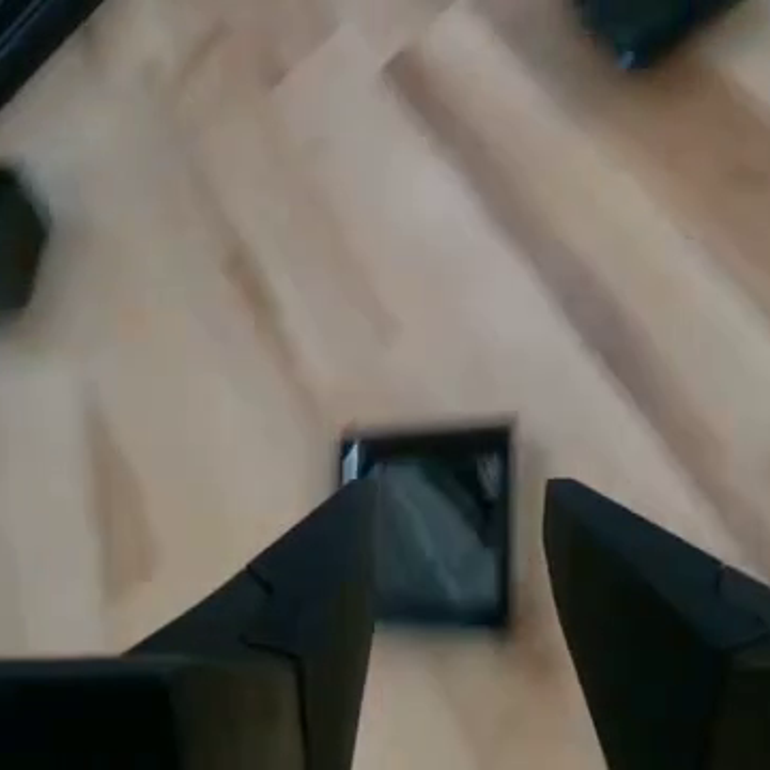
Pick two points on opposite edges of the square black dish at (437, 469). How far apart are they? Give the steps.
Actual size ≈ 6.0 cm
Edges: (425, 430), (425, 623)
Apparent size = 623 − 430 = 193 px
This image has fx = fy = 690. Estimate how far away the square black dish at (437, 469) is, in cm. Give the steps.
Depth = focal length × actual size / apparent size = 690 × 6.0 / 193 = 21.5 cm
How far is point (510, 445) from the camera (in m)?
0.21
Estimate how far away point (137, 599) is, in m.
0.28
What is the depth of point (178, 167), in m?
0.34
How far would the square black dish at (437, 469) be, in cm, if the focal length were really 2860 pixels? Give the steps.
Depth = focal length × actual size / apparent size = 2860 × 6.0 / 193 = 88.9 cm
